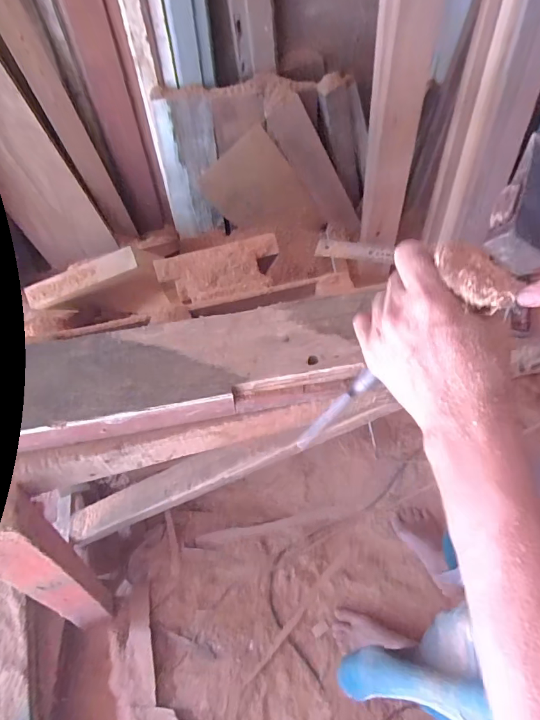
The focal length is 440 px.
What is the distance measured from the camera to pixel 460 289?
0.275m

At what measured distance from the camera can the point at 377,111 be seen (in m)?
1.303

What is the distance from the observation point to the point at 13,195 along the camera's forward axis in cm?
111.0

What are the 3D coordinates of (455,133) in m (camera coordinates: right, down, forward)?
(0.565, -0.690, 1.339)

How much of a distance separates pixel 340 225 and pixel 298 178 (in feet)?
0.777

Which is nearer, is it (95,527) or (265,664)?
(95,527)

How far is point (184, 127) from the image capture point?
118.4 cm

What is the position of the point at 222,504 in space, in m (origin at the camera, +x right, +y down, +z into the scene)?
(-0.121, 0.372, 1.133)

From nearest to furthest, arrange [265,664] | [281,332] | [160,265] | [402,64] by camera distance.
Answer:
[281,332] → [160,265] → [265,664] → [402,64]

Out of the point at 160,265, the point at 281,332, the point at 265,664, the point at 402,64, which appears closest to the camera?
the point at 281,332

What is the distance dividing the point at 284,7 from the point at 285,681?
5.390 ft

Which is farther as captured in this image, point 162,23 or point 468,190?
point 468,190

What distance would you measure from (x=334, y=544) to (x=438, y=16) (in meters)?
1.403

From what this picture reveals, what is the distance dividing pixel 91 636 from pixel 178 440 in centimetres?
79.3

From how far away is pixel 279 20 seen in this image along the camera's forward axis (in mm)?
1162

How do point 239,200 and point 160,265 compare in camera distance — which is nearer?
point 160,265

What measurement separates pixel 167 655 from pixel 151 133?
49.51 inches

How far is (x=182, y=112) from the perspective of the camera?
1.147 metres

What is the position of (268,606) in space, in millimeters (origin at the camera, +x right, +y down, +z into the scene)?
(-4, 589, 1048)

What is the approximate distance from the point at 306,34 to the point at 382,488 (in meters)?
1.273

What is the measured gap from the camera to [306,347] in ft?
1.596

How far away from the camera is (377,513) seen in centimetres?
114.4

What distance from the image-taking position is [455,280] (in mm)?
275
